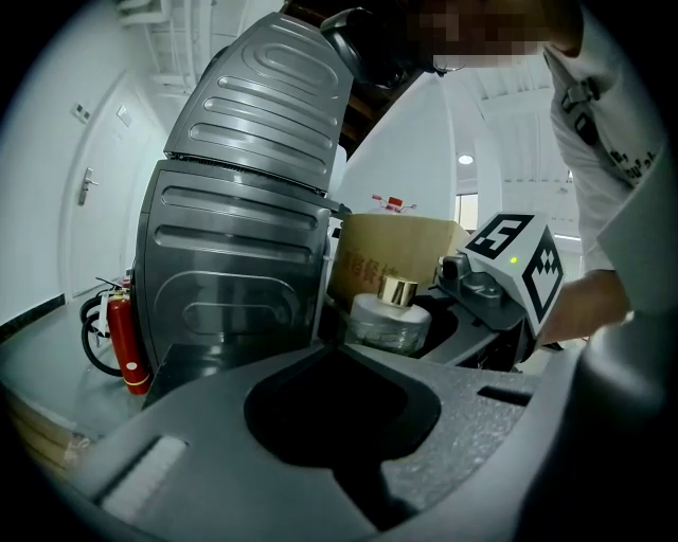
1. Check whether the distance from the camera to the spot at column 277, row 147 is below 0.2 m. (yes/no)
No
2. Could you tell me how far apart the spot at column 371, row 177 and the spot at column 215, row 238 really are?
1.645 m
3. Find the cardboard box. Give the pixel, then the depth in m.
column 394, row 254, 0.594 m
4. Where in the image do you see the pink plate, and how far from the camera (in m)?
Not in view
